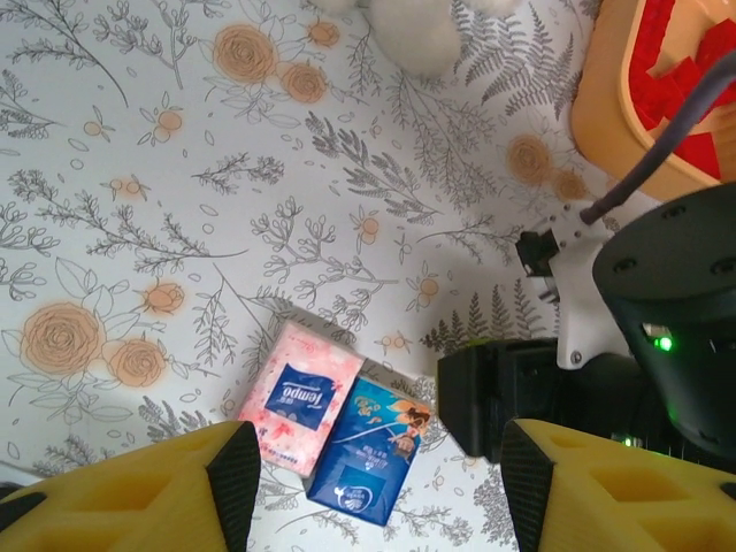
The camera's distance to the spot at <414, 138> is greater than its distance to the flat pink-and-blue packet at <301, 397> by 6.4 centimetres.
Along the optical axis, the spot at <549, 146> lies beyond the spot at <263, 419> by 10.3 centimetres.
For the spot at <421, 499> versus the spot at <70, 478>, closer to the camera is the spot at <70, 478>.
Of the spot at <320, 196> and the spot at <564, 101>, the more distant from the viewpoint is the spot at <564, 101>.
distance from the flat pink-and-blue packet at <301, 397> to the spot at <320, 196> is roughly 12.7 centimetres
